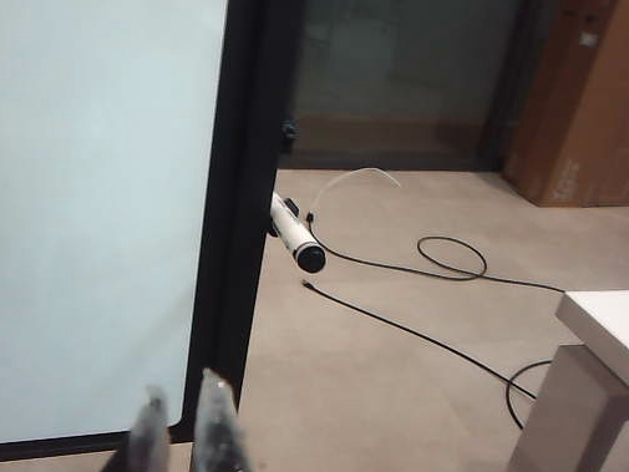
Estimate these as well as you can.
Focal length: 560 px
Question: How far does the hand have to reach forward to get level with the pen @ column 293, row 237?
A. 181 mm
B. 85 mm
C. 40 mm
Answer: A

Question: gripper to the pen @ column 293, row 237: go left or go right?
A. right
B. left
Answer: A

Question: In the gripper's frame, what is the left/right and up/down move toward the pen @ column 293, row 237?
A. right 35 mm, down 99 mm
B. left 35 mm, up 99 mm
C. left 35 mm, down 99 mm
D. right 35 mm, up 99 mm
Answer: A

